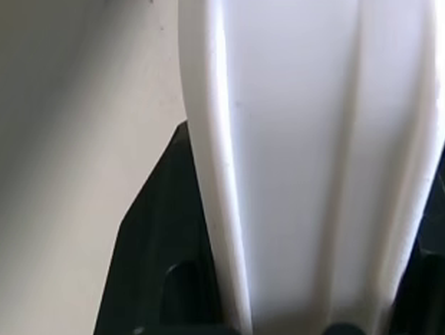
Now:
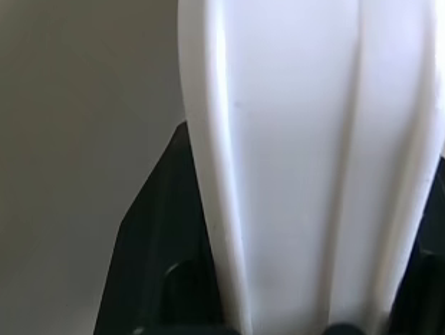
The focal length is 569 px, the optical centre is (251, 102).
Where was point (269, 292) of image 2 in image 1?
moved
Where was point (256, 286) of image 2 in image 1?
moved
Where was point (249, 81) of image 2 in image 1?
moved
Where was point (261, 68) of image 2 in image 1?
moved
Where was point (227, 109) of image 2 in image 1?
moved
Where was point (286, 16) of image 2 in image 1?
moved
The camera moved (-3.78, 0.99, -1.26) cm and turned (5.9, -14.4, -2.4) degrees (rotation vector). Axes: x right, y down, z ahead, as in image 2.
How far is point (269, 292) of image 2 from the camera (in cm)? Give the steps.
Same point in image 1: it moved, so can't triangulate
Estimated depth ≈ 7.2 cm
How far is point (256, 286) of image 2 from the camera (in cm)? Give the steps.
Same point in image 1: it moved, so can't triangulate
Estimated depth ≈ 7.2 cm
